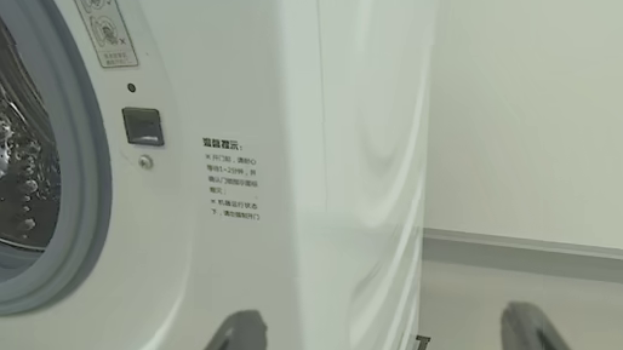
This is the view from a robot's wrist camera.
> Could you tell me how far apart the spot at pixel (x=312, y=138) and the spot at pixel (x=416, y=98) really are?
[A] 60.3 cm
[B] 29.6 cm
[B]
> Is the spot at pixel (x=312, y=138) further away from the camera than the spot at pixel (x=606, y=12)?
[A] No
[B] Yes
[A]
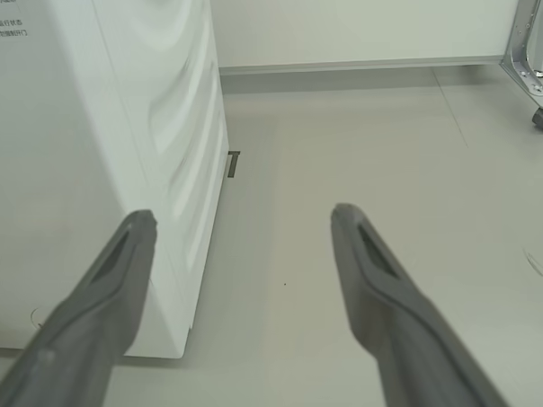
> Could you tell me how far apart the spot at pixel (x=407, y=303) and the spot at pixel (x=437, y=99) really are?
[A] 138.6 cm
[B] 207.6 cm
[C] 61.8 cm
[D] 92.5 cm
[D]
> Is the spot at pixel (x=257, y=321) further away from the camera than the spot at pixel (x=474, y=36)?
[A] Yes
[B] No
[B]
